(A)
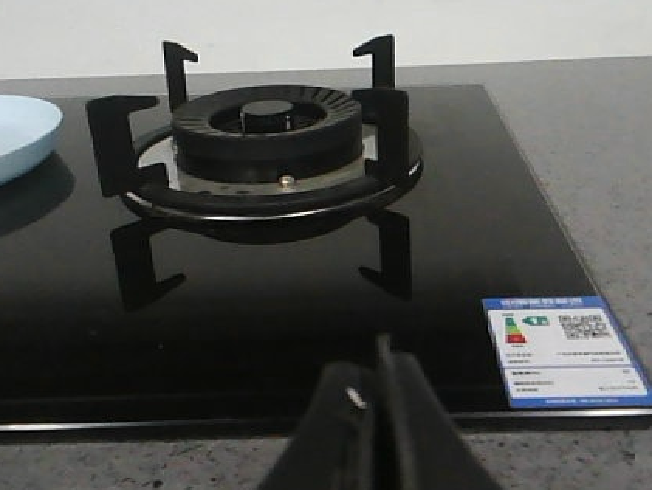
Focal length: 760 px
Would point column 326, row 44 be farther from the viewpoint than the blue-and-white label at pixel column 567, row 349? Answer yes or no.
yes
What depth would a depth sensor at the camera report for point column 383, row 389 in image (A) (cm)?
10.2
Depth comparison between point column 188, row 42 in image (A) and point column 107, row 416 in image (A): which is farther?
point column 188, row 42 in image (A)
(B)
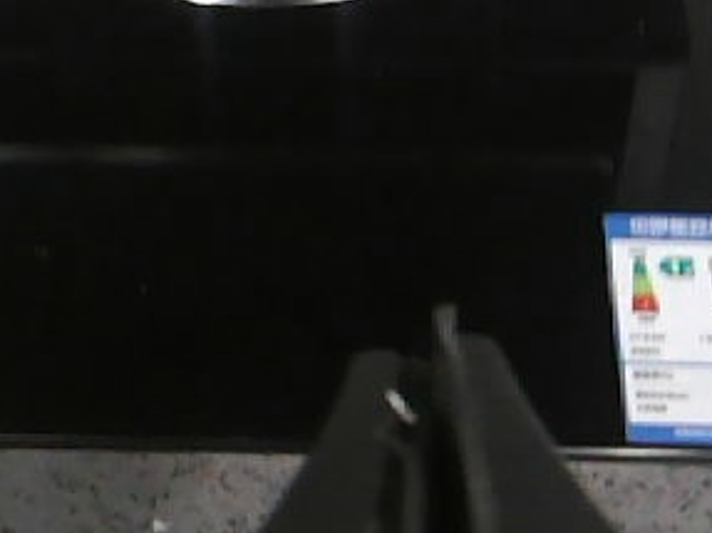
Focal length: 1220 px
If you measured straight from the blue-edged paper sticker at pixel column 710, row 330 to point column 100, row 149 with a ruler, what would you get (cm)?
17.3
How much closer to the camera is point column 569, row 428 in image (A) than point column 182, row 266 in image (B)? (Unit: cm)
8.6
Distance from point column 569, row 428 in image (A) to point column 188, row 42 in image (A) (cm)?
56.4
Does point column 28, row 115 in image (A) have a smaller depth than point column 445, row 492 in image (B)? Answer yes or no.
no
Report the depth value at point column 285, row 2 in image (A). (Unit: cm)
68.4
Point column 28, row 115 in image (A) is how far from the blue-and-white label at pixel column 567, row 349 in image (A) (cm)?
39.8
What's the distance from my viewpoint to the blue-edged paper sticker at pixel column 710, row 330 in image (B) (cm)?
30.5
